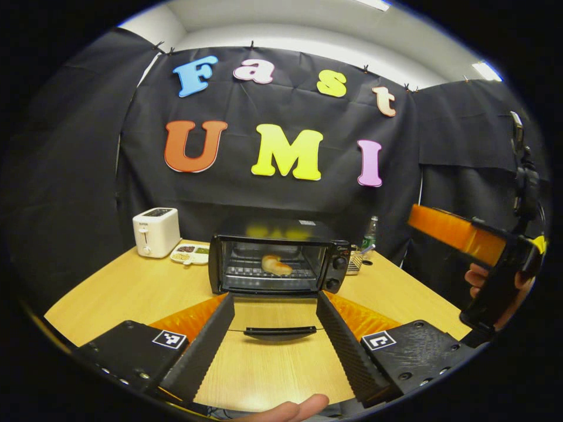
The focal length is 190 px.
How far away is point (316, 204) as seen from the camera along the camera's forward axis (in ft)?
2.79

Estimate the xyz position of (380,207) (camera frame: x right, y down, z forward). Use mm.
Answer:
(535, -26, 915)

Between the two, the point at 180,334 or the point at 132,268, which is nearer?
the point at 180,334

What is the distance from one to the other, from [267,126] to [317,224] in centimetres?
53.5

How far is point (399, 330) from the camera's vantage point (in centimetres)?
6.1

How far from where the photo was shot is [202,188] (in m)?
0.76

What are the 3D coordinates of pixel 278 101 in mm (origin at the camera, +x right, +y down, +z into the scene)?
(-14, -593, 747)

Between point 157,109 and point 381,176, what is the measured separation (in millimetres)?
1211

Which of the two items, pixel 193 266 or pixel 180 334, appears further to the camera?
pixel 193 266

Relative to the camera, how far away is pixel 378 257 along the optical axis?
0.70 metres

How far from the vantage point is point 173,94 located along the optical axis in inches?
24.84

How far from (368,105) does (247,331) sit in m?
1.20

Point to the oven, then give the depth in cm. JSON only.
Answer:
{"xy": [273, 264], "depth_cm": 43.0}

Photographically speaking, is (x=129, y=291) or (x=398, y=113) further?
(x=398, y=113)

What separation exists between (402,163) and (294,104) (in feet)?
2.25

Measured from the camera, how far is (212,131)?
72.2 cm

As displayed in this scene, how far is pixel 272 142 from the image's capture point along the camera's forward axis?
77.8cm

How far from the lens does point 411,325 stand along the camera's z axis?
0.06m
